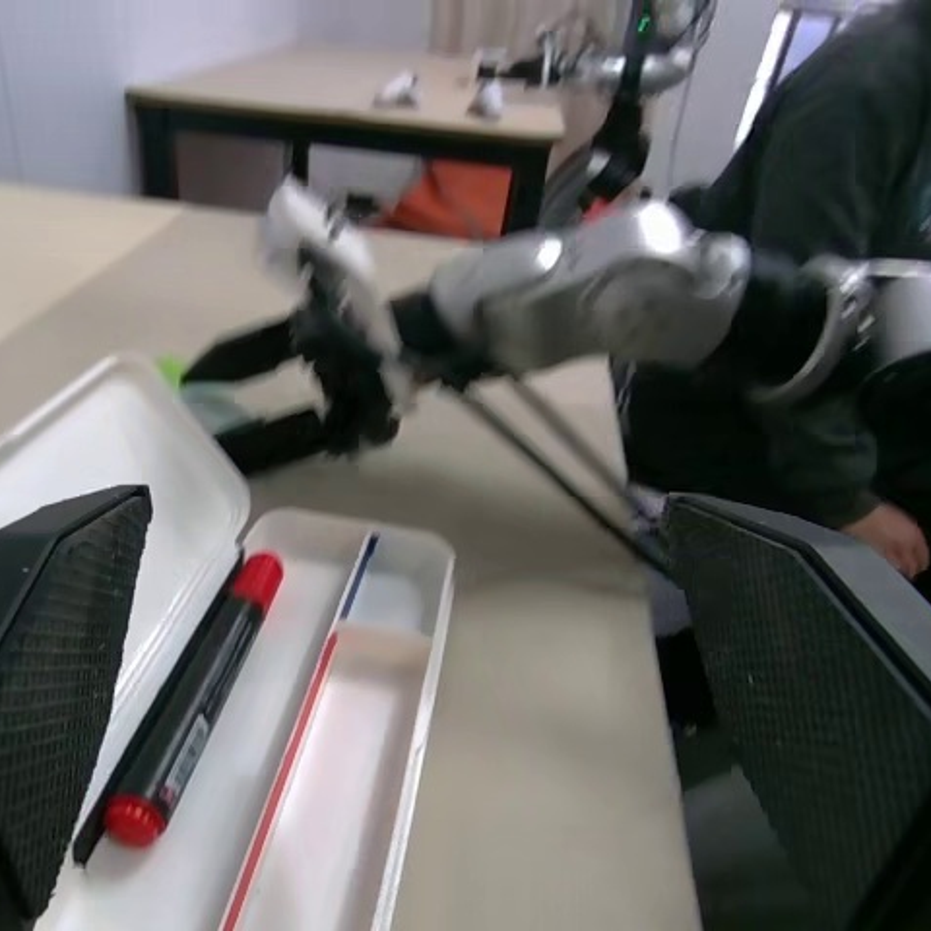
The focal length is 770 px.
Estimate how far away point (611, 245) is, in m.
0.31
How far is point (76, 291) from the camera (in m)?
0.56
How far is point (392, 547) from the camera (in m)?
0.34
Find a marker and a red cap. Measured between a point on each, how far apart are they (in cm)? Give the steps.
Marker: pixel (146, 800), depth ≈ 21.5 cm
Red cap: pixel (256, 582), depth ≈ 29.8 cm
Difference across the image ≈ 5.4 cm
Depth difference = 29.8 - 21.5 = 8.3 cm
Straight-line distance = √(difference across the image² + depth difference²) = √(5.4² + 8.3²) = 9.9 cm
